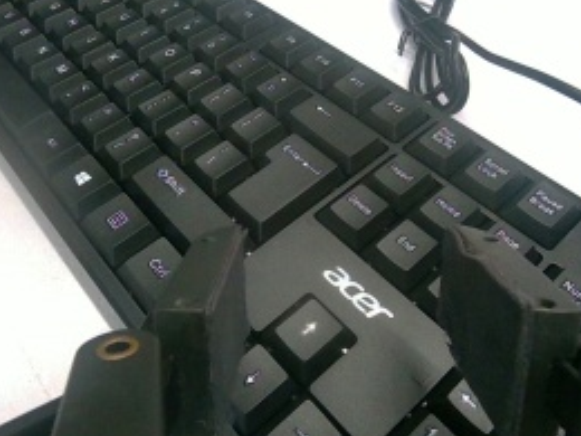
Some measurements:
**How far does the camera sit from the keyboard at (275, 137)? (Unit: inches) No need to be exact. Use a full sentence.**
The keyboard at (275, 137) sits 7 in from the camera.

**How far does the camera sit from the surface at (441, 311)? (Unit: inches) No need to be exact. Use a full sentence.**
The surface at (441, 311) sits 4 in from the camera.

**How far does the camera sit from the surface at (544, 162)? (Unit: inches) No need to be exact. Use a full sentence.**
The surface at (544, 162) sits 7 in from the camera.

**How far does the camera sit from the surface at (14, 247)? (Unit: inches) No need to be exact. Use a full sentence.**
The surface at (14, 247) sits 7 in from the camera.

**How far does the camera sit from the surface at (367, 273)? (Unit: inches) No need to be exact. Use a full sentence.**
The surface at (367, 273) sits 5 in from the camera.

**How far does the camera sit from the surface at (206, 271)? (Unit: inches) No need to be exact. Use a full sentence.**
The surface at (206, 271) sits 3 in from the camera.

